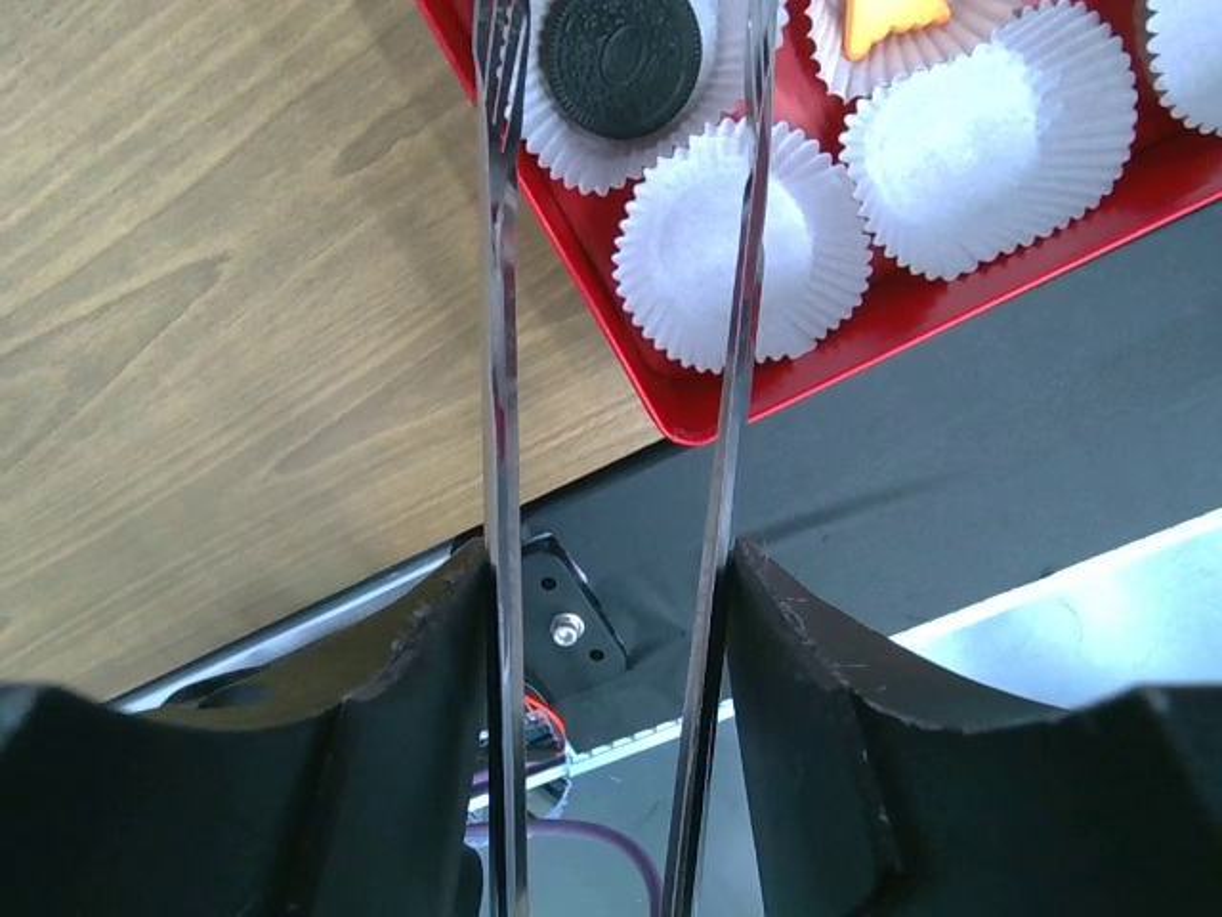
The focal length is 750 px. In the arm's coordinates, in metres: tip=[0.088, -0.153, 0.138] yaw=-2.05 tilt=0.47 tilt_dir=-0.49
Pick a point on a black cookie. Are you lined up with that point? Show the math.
Black cookie: pixel (617, 58)
Spot straight below the gripper: (611, 370)
Gap right in the picture ≈ 0.003 m
Gap up in the picture ≈ 0.098 m
Picture right, in the arm's axes = (cos(yaw), sin(yaw)) = (cos(-2.05), sin(-2.05)) = (-0.461, -0.887)
Picture up, in the arm's axes = (-sin(yaw), cos(yaw)) = (0.887, -0.461)
Move = gap right × picture right + gap up × picture up = 0.003 × (-0.461, -0.887) + 0.098 × (0.887, -0.461) = (0.086, -0.048) m
New position = tip + move = (0.088, -0.153) + (0.086, -0.048) = (0.174, -0.201) m
Distance to move = √(0.086² + (-0.048)²) = 0.098 m
Lined up (within 0.02 m)? 0.098 ≥ 0.02, so no
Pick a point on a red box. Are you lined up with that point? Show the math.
Red box: pixel (1173, 176)
Spot straight below the gripper: (611, 370)
Gap right in the picture ≈ 0.159 m
Gap up in the picture ≈ 0.066 m
Picture right, in the arm's axes = (cos(yaw), sin(yaw)) = (cos(-2.05), sin(-2.05)) = (-0.461, -0.887)
Picture up, in the arm's axes = (-sin(yaw), cos(yaw)) = (0.887, -0.461)
Move = gap right × picture right + gap up × picture up = 0.159 × (-0.461, -0.887) + 0.066 × (0.887, -0.461) = (-0.015, -0.171) m
New position = tip + move = (0.088, -0.153) + (-0.015, -0.171) = (0.073, -0.324) m
Distance to move = √((-0.015)² + (-0.171)²) = 0.172 m
Lined up (within 0.02 m)? 0.172 ≥ 0.02, so no
